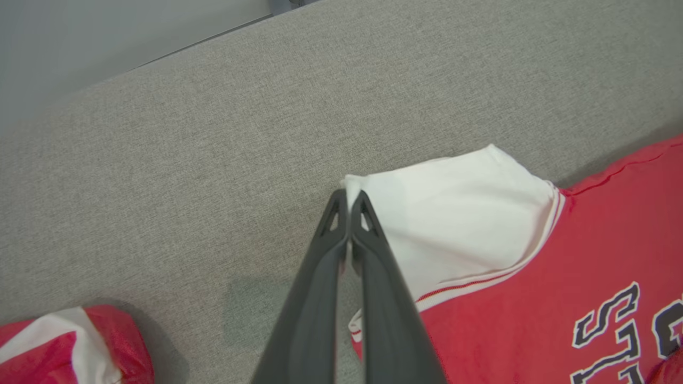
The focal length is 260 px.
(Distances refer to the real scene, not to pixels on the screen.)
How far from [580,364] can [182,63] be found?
0.383m

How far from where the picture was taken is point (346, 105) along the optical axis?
0.202 m

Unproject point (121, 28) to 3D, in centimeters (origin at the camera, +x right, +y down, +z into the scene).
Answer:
(-37.4, -26.6, 42.3)

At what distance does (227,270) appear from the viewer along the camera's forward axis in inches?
6.79

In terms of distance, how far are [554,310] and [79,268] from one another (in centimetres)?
33.1

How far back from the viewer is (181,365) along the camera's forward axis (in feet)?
0.529

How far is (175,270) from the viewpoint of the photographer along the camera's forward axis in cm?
17.1

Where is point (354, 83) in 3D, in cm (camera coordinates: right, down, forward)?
(1.1, -8.0, 20.7)

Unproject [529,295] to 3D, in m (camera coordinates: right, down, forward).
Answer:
(0.131, 0.078, 0.176)

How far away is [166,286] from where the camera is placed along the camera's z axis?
6.66 inches

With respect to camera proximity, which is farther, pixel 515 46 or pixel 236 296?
pixel 515 46

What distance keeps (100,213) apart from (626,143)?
1.365ft

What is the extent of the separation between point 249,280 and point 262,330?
0.107ft

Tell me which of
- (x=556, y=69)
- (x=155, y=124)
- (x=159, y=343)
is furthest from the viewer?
(x=556, y=69)

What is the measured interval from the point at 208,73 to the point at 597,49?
1.134 feet

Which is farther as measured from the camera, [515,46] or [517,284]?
[515,46]

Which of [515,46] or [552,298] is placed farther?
[515,46]

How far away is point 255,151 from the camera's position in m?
0.190

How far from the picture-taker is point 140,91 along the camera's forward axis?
0.205m

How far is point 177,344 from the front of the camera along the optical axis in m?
0.163

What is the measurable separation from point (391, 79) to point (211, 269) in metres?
0.195

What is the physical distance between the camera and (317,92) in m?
0.205

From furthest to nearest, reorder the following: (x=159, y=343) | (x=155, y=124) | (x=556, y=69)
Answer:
1. (x=556, y=69)
2. (x=155, y=124)
3. (x=159, y=343)
